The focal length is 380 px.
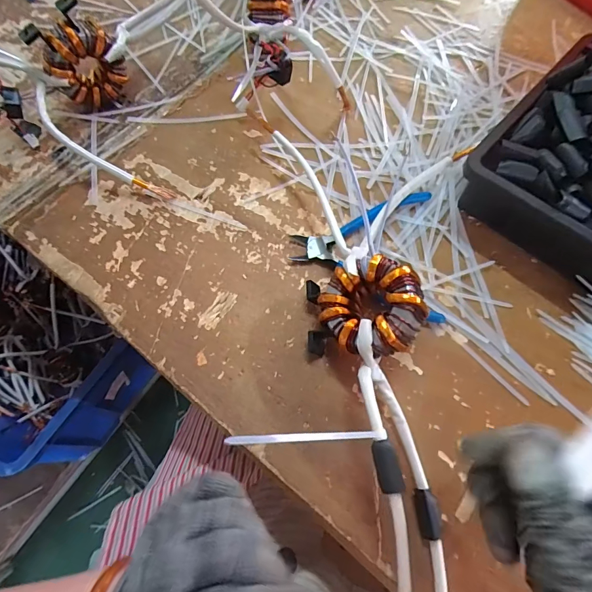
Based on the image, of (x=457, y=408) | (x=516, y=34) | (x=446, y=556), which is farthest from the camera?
(x=516, y=34)

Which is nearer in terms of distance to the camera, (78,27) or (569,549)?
(569,549)

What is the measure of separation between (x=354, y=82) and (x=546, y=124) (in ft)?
0.709

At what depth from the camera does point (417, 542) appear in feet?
0.925

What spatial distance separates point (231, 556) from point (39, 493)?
86.5 centimetres

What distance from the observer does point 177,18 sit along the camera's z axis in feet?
1.634

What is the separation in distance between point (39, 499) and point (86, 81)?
0.824 m

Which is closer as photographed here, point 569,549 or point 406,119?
point 569,549

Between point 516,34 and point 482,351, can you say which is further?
point 516,34

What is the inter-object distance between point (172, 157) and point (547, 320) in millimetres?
400

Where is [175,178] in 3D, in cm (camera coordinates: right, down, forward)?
(-13.0, -12.6, 40.2)

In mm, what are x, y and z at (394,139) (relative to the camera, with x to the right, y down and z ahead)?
(107, -172, 426)

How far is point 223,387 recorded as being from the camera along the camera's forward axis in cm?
32.1

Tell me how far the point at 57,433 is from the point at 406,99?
730mm

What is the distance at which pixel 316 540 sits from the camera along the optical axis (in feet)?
1.340

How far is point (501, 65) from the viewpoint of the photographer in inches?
18.97

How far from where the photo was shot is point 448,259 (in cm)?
37.1

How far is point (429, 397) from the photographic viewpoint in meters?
0.323

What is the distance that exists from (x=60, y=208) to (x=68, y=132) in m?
0.096

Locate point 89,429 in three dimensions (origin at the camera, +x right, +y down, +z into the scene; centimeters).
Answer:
(-41.6, 26.8, 74.9)

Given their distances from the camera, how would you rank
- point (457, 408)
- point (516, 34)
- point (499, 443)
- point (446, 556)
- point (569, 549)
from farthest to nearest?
point (516, 34), point (457, 408), point (446, 556), point (499, 443), point (569, 549)

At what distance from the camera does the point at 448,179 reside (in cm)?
39.8

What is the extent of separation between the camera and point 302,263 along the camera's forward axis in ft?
1.202
